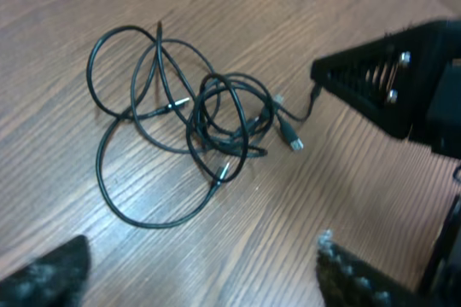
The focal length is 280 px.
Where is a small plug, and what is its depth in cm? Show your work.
Pixel: (287, 130)
Endpoints: (278, 118), (299, 149)
Size in pixels = sqrt((299 - 278)^2 + (149 - 118)^2) = 37 px
Physical size ≈ 5.0 cm
Depth = focal length * physical size / size in pixels = 280 * 5.0 / 37 = 37.8 cm
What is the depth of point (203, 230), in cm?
30.2
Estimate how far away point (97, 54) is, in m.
0.349
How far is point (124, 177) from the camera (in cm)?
30.2
